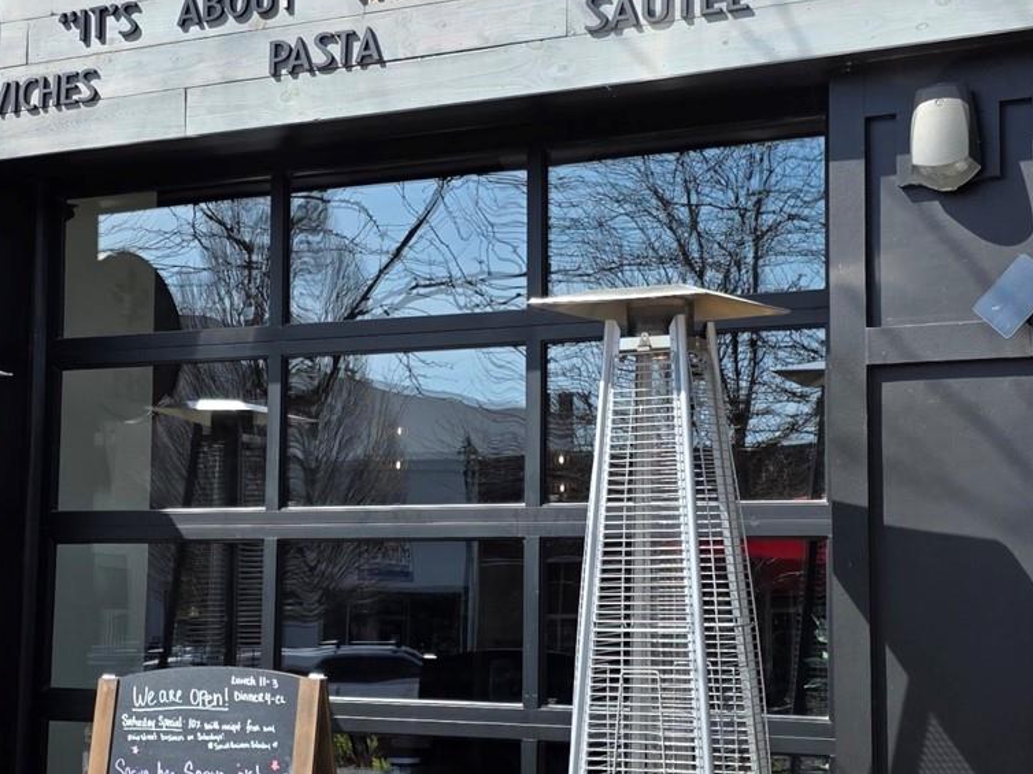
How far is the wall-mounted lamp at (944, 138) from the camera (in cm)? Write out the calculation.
Edge pixels: (944, 83), (944, 192)
True size ~ 25.5 cm
Size in pixels = 192 - 83 = 109 px
Focal length ~ 1870 px
Distance = focal length * true size / size in pixels = 1870 * 25.5 / 109 = 437.5 cm
